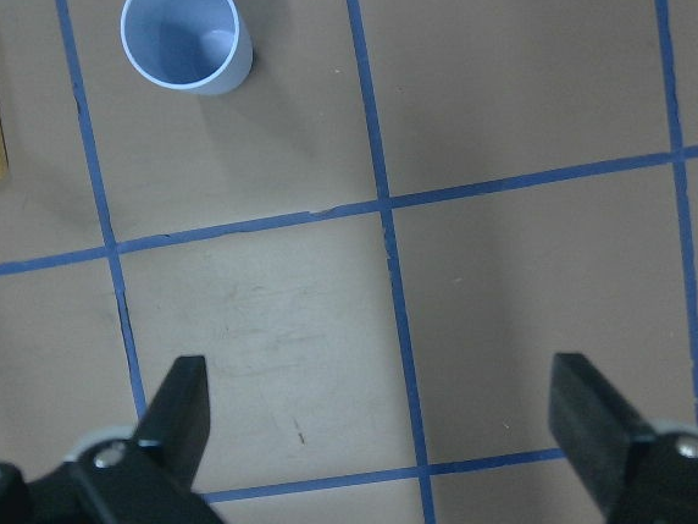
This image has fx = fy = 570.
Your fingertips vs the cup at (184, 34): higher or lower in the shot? lower
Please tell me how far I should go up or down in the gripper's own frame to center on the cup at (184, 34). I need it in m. up: 0.129 m
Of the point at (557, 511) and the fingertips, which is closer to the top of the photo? the fingertips
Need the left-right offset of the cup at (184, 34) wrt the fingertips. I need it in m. left: 0.140 m
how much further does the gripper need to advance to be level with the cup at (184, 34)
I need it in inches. ~12.8 in
